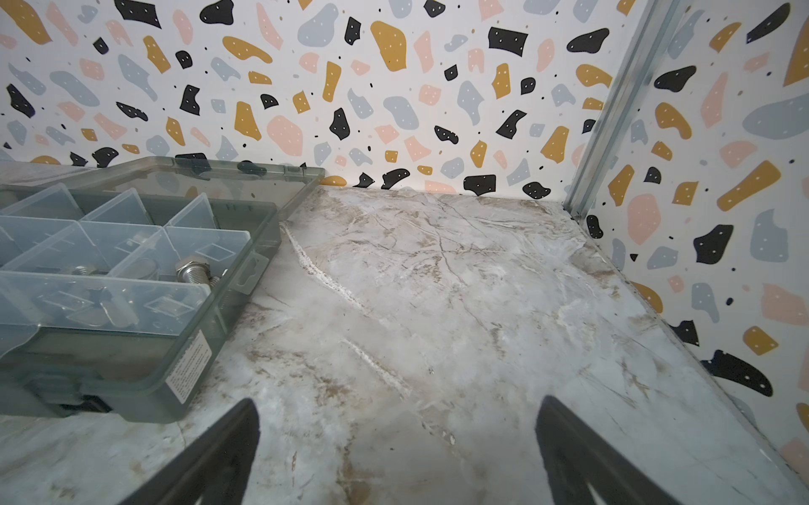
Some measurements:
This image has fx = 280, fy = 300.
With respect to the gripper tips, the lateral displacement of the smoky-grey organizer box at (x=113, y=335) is 9 inches to the left.
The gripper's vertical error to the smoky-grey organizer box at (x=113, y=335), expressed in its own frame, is 3 inches down.
